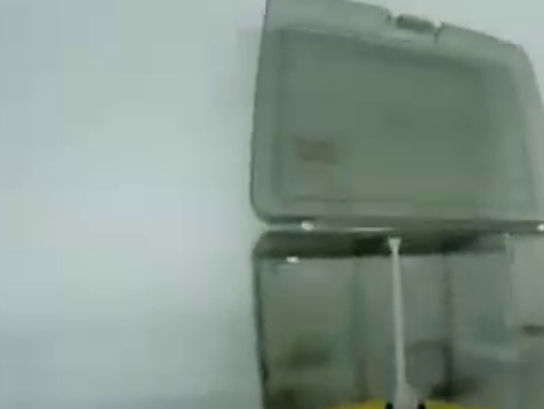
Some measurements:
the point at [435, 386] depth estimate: 18.5 centimetres
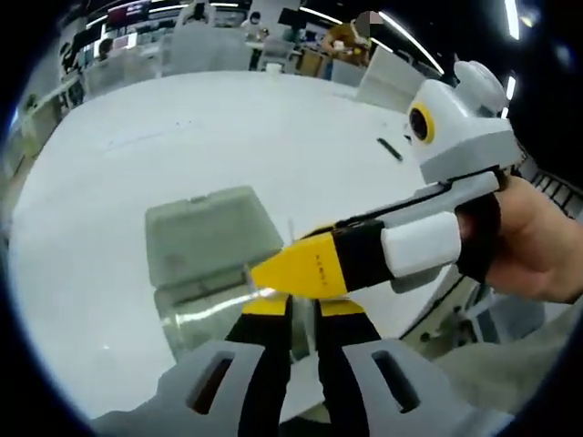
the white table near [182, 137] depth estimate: 35.5 centimetres
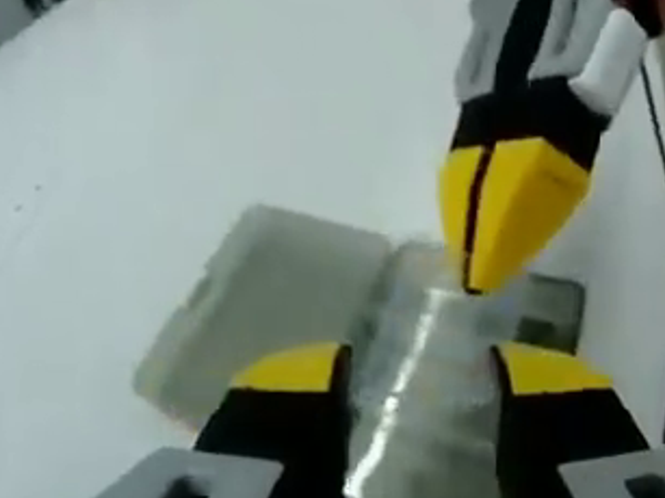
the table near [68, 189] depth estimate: 43.5 centimetres
